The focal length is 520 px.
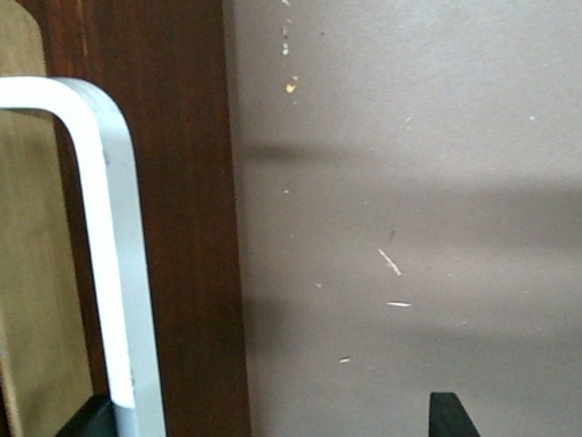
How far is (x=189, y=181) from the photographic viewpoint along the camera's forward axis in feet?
0.760

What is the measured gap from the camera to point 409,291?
10.47 inches

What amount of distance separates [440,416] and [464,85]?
0.505 ft

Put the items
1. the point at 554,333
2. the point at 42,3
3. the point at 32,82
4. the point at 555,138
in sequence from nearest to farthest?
1. the point at 32,82
2. the point at 42,3
3. the point at 555,138
4. the point at 554,333

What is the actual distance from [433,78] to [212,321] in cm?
15.7

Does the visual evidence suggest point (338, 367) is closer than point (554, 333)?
No

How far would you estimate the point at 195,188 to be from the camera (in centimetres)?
23.7

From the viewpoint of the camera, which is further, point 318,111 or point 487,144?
point 318,111

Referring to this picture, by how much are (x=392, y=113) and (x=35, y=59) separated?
0.507ft

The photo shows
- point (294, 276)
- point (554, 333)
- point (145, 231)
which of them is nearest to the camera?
point (145, 231)

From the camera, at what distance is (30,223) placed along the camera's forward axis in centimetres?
15.0

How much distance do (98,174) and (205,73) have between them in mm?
125

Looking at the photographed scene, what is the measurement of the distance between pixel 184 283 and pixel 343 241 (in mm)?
86

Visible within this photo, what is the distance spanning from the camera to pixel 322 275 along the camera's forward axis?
281 mm

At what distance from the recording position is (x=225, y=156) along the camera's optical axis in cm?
26.4

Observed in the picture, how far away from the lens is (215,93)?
0.251 m

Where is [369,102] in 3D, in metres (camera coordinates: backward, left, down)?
(-0.249, -0.038, -0.056)

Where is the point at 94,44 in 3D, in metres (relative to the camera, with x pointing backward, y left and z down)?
(-0.171, 0.064, -0.057)

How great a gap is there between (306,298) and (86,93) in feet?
0.598

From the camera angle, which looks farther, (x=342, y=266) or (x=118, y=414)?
(x=342, y=266)

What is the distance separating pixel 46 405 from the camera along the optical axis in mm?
157

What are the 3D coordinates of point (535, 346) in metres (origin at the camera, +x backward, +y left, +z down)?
(-0.250, -0.120, 0.063)

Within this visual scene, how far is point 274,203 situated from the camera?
0.280 meters
